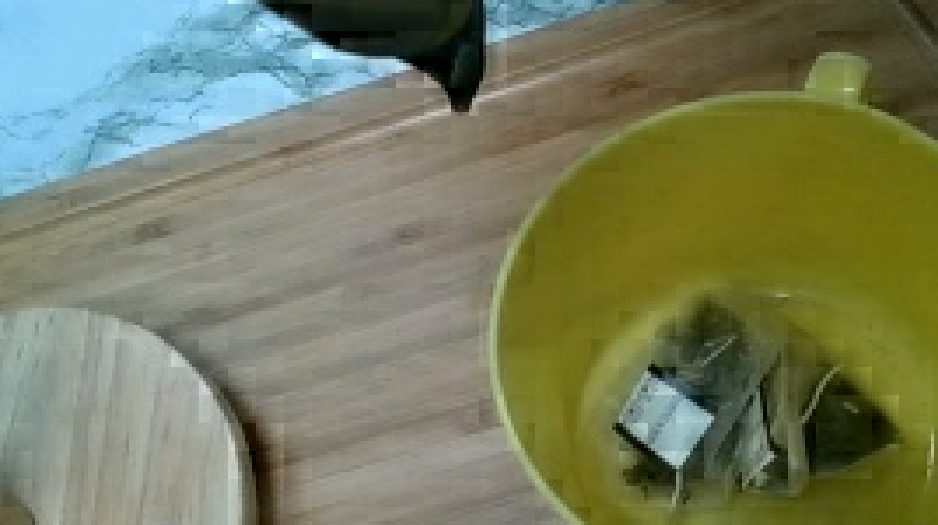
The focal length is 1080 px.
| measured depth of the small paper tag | 10 inches |
